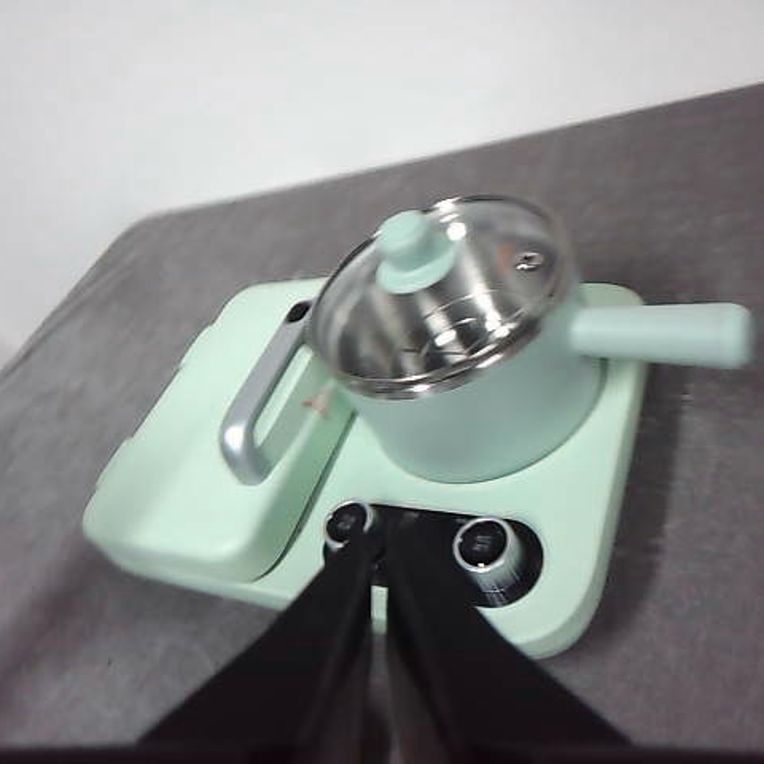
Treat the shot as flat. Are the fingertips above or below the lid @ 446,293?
Below

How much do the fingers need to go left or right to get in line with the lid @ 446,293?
Right by 3.9 centimeters

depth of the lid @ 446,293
Approximately 39.7 centimeters

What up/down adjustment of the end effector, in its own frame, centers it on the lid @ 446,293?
Down by 2.7 centimeters

